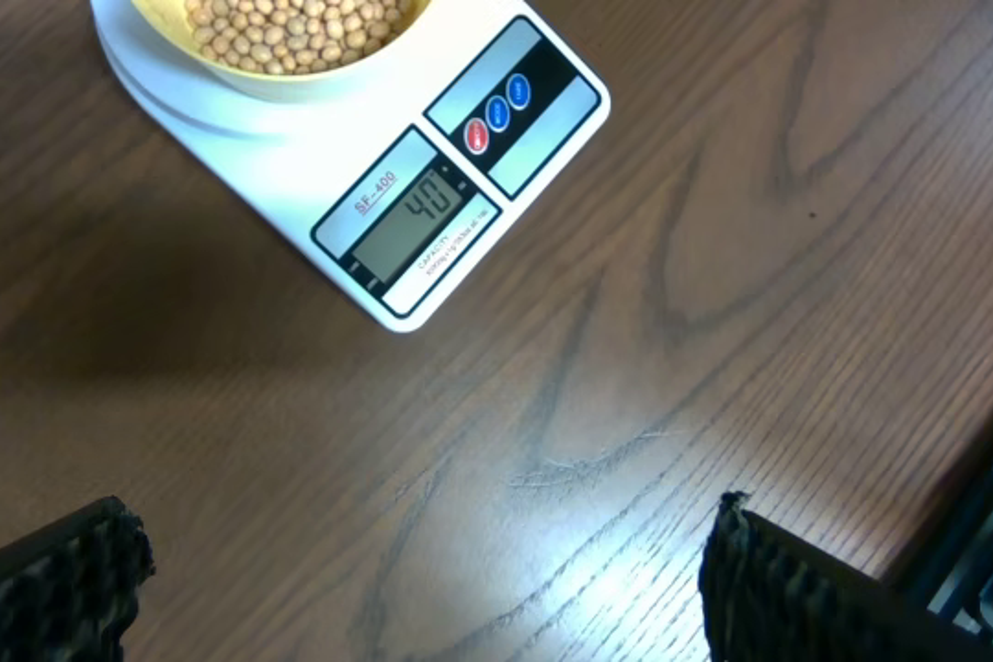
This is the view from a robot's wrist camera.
With respect to the fingers, the scale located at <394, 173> is located on the left.
My fingers reach the bowl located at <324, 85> once I move 4.0 cm left, 5.6 cm up and 17.5 cm forward.
The display located at <427, 208> lies ahead of the gripper tips, along the gripper axis, by 18.9 cm.
The scale appears at a camera distance of 26.0 cm.
For the fingers to point right at the scale, the wrist-cam view says move up.
